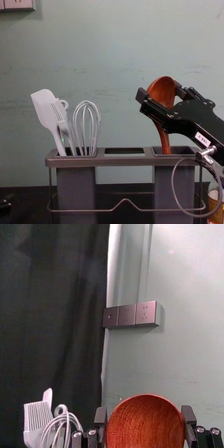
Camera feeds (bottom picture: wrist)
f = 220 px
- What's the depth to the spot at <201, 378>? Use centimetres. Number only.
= 66.8
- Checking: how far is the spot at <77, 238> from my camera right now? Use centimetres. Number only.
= 95.5
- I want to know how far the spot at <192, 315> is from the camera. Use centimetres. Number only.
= 72.4
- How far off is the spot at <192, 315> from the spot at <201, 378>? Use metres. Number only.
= 0.215
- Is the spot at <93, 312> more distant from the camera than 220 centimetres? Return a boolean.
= false
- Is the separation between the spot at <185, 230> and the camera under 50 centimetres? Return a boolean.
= false
